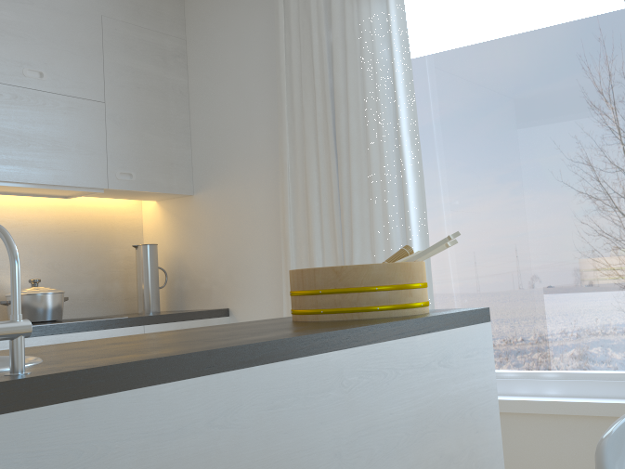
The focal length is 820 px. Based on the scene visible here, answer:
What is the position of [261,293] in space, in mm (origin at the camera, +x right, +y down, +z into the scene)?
(-253, 287, 4076)

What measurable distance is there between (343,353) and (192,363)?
449 mm

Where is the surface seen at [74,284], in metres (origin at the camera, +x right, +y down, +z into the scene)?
(-1.20, 0.25, 4.12)

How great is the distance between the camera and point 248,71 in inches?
163

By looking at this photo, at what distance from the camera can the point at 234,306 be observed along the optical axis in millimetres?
4169

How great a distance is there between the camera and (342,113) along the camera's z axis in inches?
146

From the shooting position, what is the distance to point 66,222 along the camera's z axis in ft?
13.5

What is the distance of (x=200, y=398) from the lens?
1.32 m

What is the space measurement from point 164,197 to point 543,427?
7.18 ft

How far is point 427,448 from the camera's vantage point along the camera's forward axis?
6.40 feet

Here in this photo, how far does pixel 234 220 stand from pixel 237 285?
329 mm

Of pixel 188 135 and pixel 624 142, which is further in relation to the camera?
pixel 188 135

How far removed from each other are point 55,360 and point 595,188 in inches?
98.9

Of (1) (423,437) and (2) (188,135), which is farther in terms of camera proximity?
(2) (188,135)

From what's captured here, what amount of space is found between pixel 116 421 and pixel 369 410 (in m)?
0.71

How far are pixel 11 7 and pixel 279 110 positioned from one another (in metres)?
1.30

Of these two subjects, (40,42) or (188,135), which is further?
(188,135)

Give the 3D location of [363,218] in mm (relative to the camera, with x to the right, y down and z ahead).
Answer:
(224, -71, 3638)

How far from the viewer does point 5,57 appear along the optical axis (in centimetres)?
341

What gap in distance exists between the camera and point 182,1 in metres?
4.39

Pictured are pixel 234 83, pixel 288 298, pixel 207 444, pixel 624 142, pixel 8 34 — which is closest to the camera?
pixel 207 444

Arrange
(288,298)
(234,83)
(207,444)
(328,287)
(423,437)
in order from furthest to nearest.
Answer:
(234,83) > (288,298) > (328,287) > (423,437) > (207,444)

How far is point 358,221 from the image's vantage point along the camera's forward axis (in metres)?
3.64
